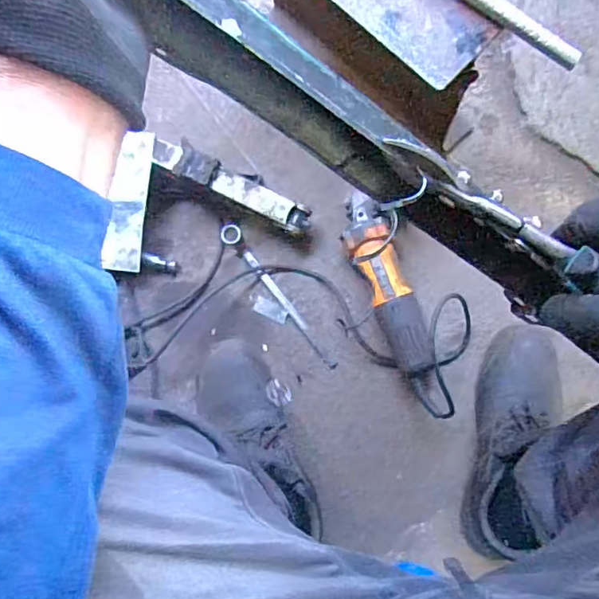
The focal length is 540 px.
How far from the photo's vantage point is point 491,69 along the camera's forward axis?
80.3 cm

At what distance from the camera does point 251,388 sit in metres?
0.721

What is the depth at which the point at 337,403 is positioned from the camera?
0.770 metres

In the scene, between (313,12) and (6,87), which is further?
(313,12)

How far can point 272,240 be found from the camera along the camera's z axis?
78.6 centimetres

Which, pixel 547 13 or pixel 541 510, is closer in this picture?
pixel 541 510

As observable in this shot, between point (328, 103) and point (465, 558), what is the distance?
65.0 centimetres

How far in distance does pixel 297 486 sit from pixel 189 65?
46.8cm

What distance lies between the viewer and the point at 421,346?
0.701 meters

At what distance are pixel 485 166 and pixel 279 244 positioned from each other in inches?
13.48

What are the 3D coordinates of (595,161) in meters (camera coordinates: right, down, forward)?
(0.453, -0.212, 0.780)

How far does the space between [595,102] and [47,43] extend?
2.627ft

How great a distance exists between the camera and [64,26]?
23.5 centimetres

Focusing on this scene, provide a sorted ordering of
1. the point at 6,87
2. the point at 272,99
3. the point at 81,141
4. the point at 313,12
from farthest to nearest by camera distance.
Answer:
the point at 313,12, the point at 272,99, the point at 81,141, the point at 6,87

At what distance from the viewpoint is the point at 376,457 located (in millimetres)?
762

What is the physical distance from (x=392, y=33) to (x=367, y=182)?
0.273 metres

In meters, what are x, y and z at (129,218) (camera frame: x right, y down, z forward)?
(-0.233, -0.113, 0.757)

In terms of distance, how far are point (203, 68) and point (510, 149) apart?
1.996 ft

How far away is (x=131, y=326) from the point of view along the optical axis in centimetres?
77.2

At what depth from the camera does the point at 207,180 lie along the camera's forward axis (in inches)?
28.68

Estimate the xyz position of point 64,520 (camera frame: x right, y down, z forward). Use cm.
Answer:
(-10.4, 9.9, 25.2)

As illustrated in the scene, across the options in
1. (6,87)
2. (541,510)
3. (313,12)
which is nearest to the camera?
(6,87)

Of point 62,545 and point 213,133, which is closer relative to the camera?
point 62,545
